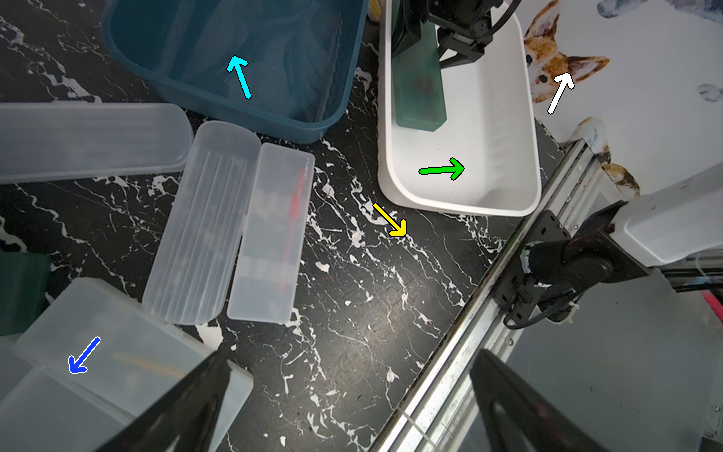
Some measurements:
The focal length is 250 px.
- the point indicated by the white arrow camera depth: 48.9 cm
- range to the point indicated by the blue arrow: 23.7 cm
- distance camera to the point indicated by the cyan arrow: 33.9 cm
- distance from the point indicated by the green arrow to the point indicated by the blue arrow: 52.2 cm
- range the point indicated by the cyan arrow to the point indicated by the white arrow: 59.6 cm
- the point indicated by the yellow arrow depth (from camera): 37.0 cm
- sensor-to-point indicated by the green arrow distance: 41.5 cm
